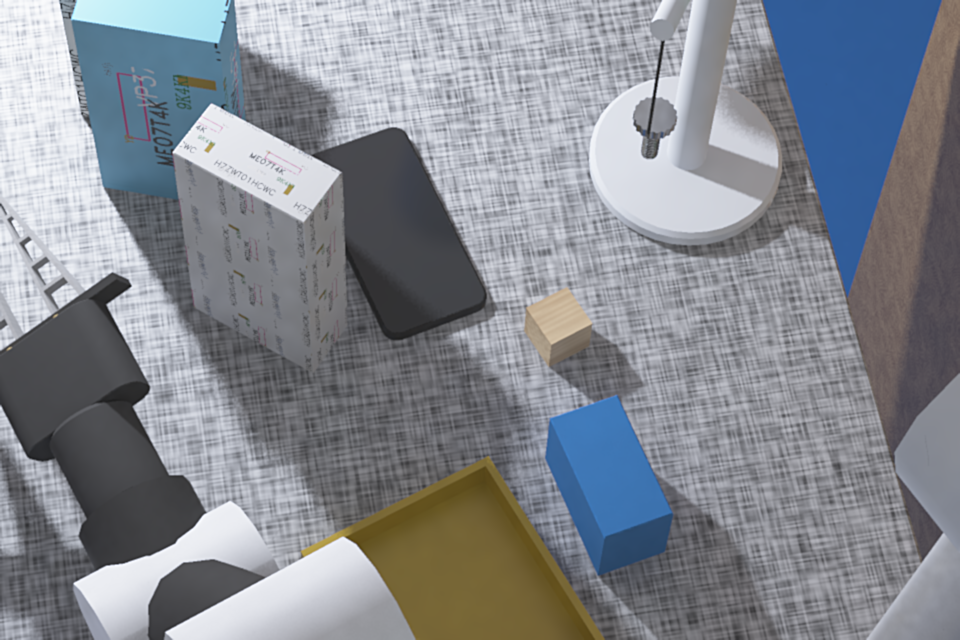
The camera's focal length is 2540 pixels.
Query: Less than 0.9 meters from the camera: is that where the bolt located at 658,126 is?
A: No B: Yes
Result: A: No
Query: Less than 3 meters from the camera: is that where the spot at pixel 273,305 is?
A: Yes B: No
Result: A: Yes
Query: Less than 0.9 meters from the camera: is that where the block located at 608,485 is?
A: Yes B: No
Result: B: No
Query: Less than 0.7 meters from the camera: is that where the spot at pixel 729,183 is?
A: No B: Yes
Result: A: No
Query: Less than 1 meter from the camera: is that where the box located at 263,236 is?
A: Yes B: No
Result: B: No
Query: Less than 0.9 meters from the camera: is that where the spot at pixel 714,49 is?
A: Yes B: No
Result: B: No
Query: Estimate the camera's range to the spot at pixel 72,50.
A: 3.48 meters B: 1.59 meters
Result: B: 1.59 meters
